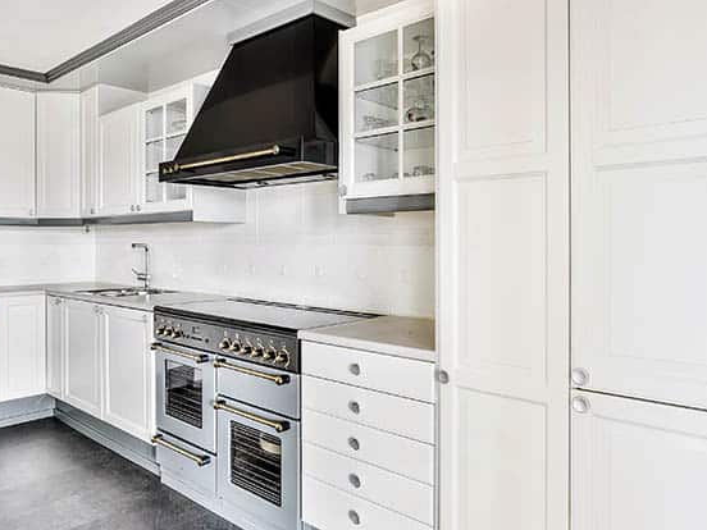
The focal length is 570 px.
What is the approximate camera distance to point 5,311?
13.1ft

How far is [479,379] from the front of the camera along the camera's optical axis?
1.76 m

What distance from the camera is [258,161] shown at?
2.58 metres

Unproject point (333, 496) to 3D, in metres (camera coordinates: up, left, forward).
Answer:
(-0.89, 0.08, 2.21)

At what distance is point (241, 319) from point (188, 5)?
1600mm

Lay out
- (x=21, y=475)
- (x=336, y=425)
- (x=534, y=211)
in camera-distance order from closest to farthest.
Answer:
(x=534, y=211) → (x=336, y=425) → (x=21, y=475)

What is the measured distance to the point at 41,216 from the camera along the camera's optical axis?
4.34 m

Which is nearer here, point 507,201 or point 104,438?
point 507,201

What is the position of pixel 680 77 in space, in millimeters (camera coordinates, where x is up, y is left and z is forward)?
(445, -775, 1352)

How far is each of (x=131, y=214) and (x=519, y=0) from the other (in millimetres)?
2987

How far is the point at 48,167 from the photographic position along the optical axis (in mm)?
4388

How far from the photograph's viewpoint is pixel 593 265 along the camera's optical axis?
1507 mm

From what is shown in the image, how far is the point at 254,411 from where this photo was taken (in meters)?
2.54

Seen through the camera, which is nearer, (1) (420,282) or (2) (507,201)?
(2) (507,201)

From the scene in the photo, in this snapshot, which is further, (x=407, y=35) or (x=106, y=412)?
(x=106, y=412)

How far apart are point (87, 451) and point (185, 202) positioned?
1.73 m

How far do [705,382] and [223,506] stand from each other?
7.24 ft

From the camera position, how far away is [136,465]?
3.42 m

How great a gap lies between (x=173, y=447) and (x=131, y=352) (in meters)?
0.67

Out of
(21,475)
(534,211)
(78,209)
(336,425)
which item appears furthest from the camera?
(78,209)

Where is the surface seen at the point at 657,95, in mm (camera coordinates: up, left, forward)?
(414, -741, 1389)

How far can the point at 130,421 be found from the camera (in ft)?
10.9

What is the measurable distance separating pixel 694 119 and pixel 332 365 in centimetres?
143
